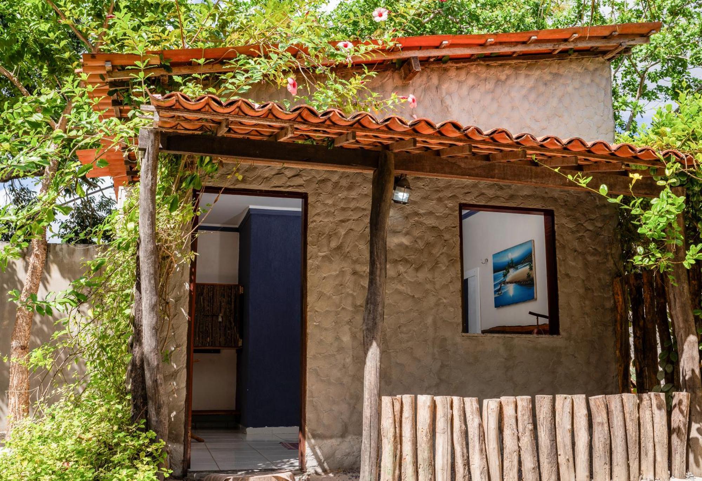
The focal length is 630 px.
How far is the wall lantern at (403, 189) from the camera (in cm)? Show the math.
Endpoints: (404, 174), (400, 204)
Actual size ≈ 28.1 cm
Size in the image = √((404 − 400)² + (204 − 174)²) = 30 px
Depth = focal length × actual size / size in the image = 630 × 28.1 / 30 = 590.1 cm
